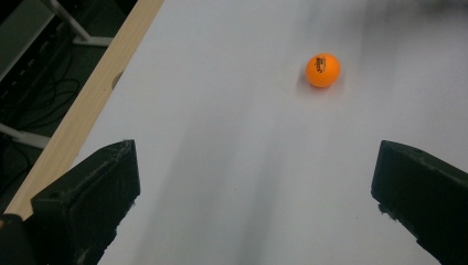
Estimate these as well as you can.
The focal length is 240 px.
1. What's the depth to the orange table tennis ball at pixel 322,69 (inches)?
~11 inches
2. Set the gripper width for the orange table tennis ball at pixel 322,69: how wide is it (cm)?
~4 centimetres
